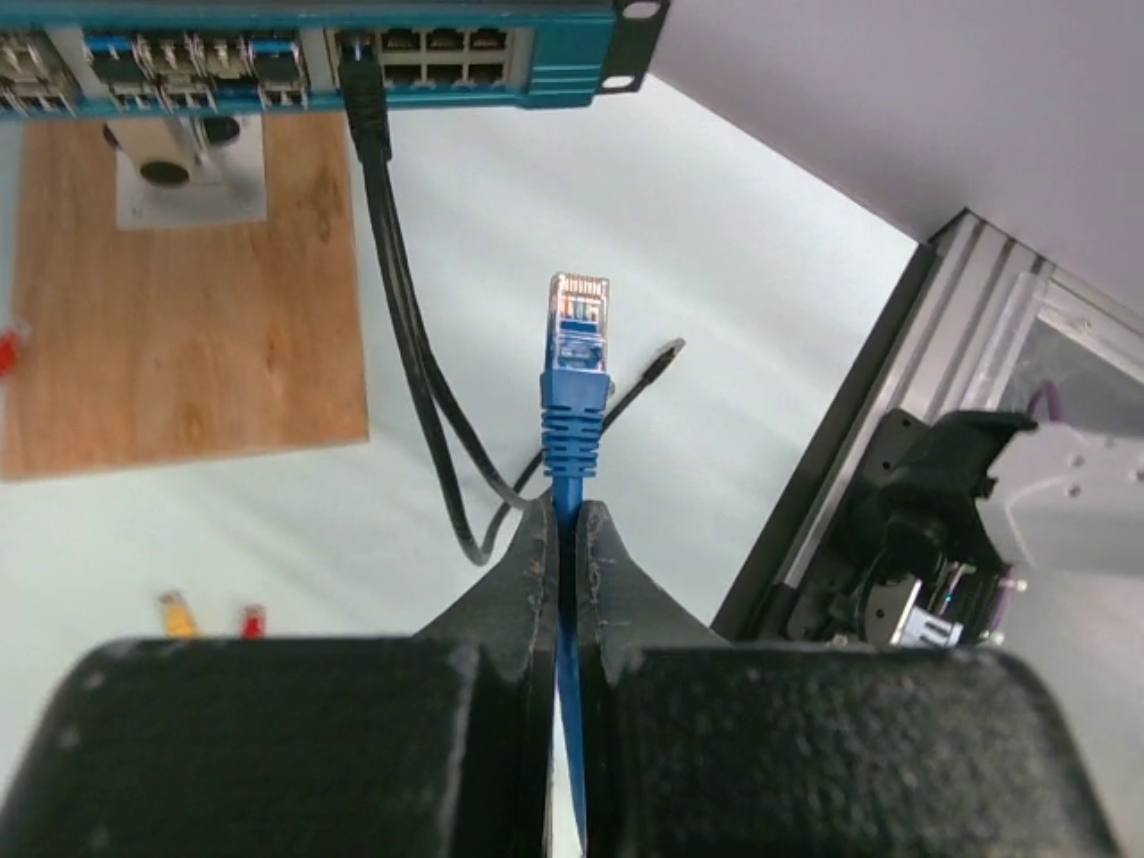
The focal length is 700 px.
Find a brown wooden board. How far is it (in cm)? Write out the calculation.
Pixel: (185, 344)
Opposite edges: (14, 301), (354, 277)
Apparent size = √((354 - 14)² + (301 - 277)²) = 341 px
Physical size ≈ 21.9 cm
Distance = focal length × physical size / apparent size = 700 × 21.9 / 341 = 45.0 cm
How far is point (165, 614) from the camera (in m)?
0.42
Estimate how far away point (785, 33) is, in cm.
57.5
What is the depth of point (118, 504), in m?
0.44
